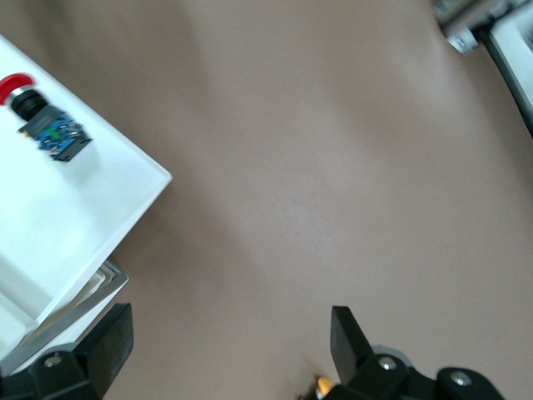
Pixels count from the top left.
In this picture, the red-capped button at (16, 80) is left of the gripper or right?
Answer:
Easy: left.
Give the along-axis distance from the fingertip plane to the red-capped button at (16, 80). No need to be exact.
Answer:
Roughly 14 cm ahead of the tips.
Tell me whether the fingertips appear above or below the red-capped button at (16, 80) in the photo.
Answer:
The fingertips appear below the red-capped button at (16, 80) in the photo.
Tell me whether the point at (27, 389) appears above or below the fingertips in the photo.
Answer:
In the photo, the point at (27, 389) is below the fingertips.
